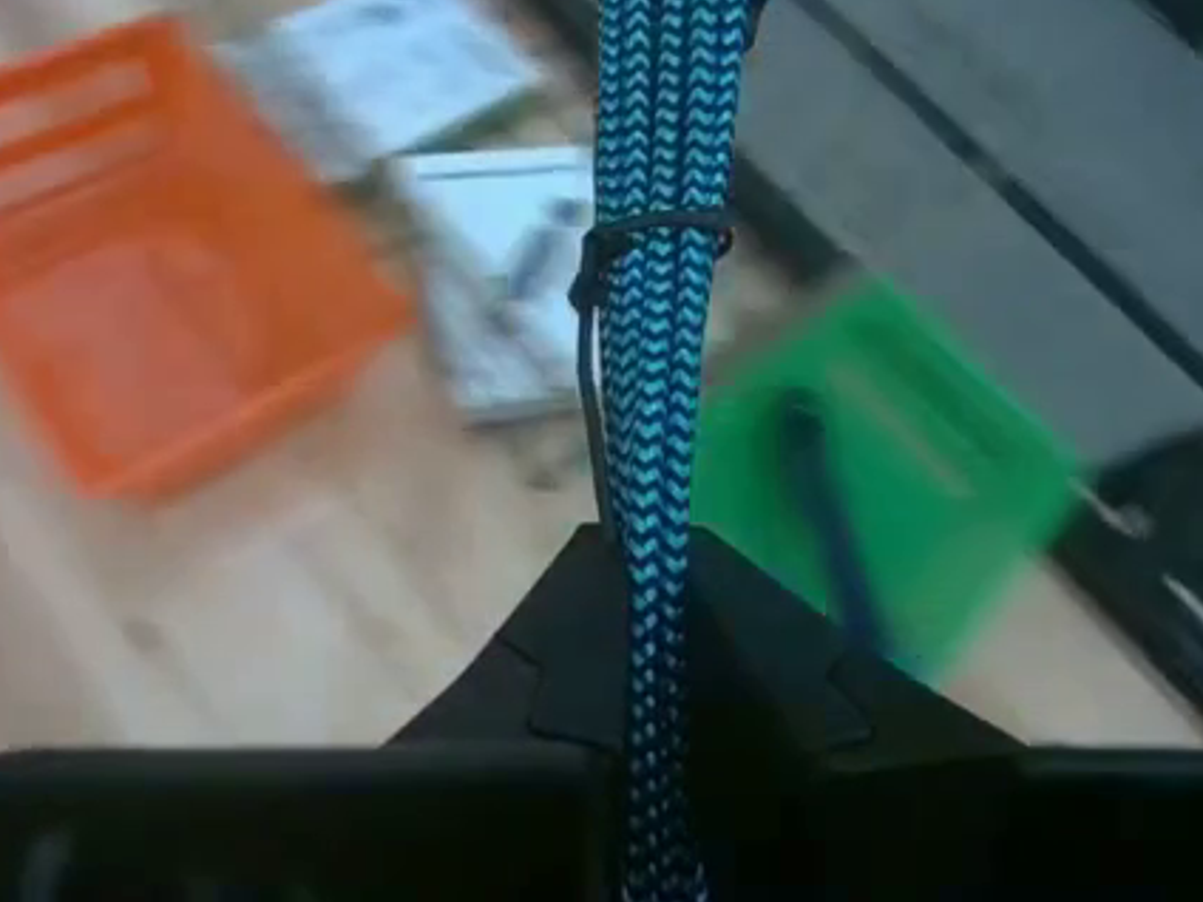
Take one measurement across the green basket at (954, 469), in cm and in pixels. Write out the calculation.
Actual size ≈ 12.1 cm
Edge pixels: (744, 364), (1015, 575)
Size in pixels = √((1015 - 744)² + (575 - 364)²) = 343 px
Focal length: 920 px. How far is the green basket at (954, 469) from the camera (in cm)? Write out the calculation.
Distance from the camera = focal length · actual size / size in pixels = 920 · 12.1 / 343 = 32.5 cm
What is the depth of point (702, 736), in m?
0.08
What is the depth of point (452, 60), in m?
0.40
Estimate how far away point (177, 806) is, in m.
0.04
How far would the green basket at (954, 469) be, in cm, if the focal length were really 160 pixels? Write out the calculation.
Distance from the camera = focal length · actual size / size in pixels = 160 · 12.1 / 343 = 5.6 cm
